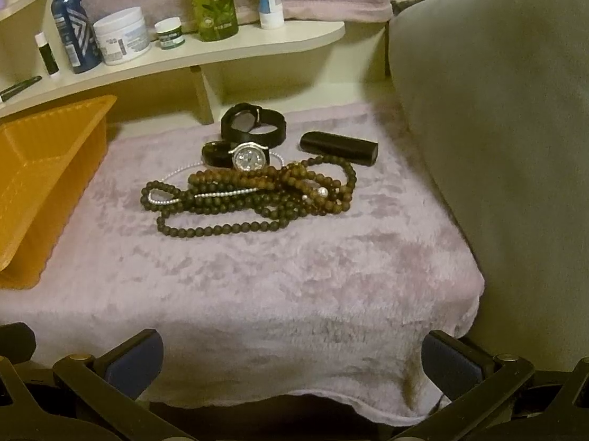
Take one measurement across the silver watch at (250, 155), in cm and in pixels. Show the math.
True size ≈ 3.6 cm
Opposite edges: (231, 157), (269, 155)
Size in the image = √((269 - 231)² + (157 - 155)²) = 38 px
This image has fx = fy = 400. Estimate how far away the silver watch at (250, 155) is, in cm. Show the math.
Distance from the camera = focal length × true size / size in the image = 400 × 3.6 / 38 = 37.9 cm
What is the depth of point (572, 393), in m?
0.061
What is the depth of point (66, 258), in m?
0.342
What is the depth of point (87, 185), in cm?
41.5
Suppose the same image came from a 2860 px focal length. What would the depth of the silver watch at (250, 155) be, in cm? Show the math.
Distance from the camera = focal length × true size / size in the image = 2860 × 3.6 / 38 = 270.9 cm
